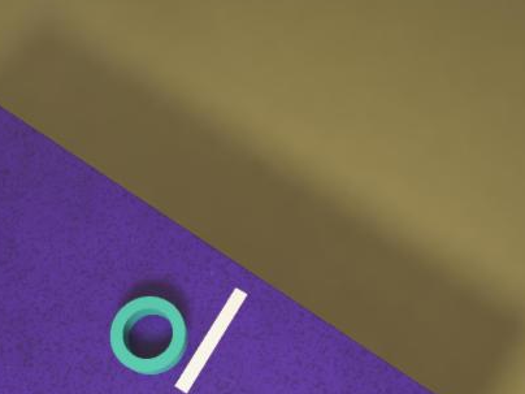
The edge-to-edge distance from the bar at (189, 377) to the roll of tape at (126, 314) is 1.5 cm.
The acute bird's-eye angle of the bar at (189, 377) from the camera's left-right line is 60°.
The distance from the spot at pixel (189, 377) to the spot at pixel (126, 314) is 13.8 cm.
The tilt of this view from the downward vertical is 24°.
